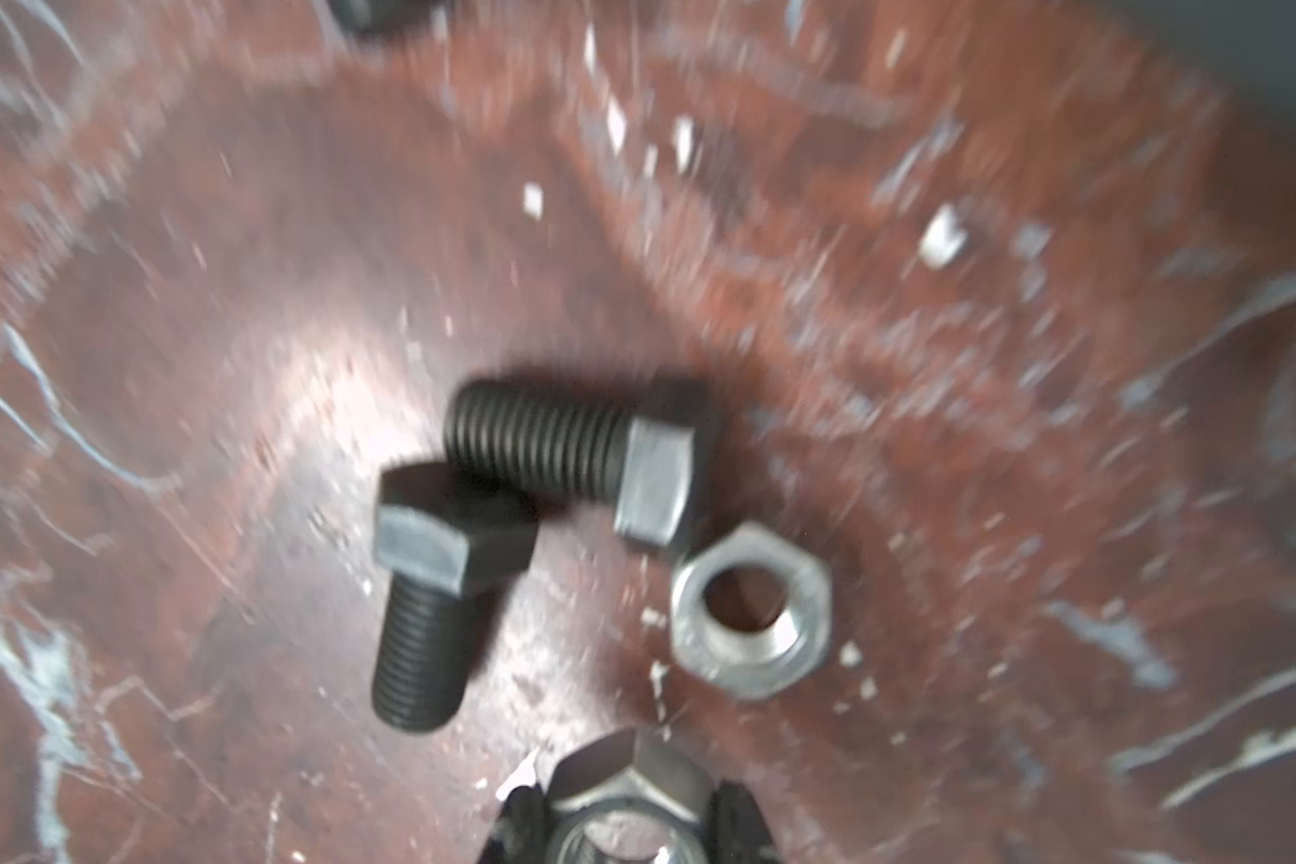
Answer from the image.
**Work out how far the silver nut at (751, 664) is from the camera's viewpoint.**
That's 10.2cm.

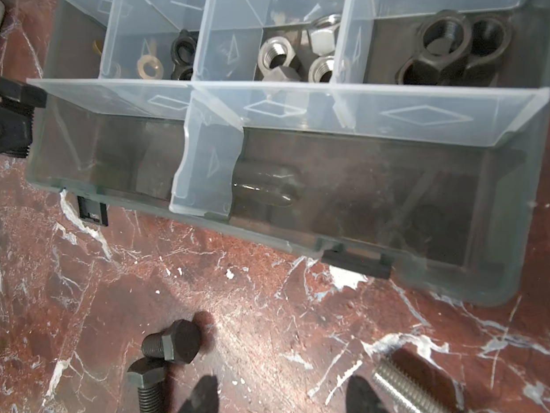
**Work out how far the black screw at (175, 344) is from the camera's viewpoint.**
That's 18.9cm.

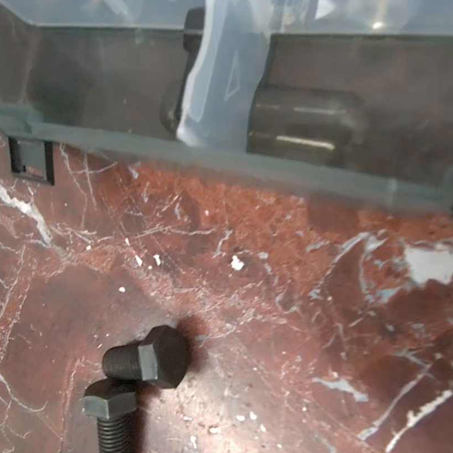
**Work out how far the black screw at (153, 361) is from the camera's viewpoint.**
That's 16.1cm.

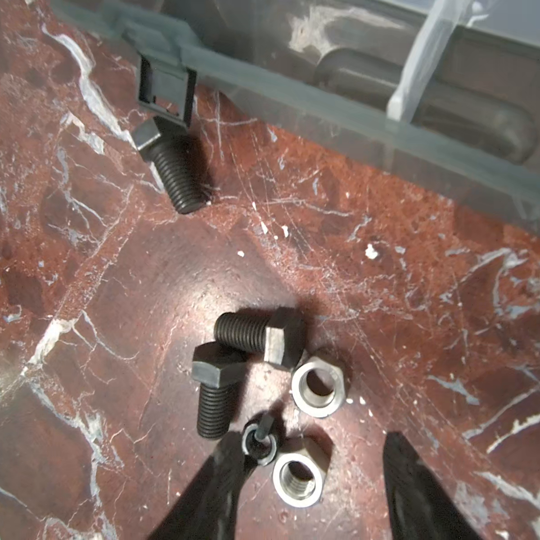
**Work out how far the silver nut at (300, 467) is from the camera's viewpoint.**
That's 14.6cm.

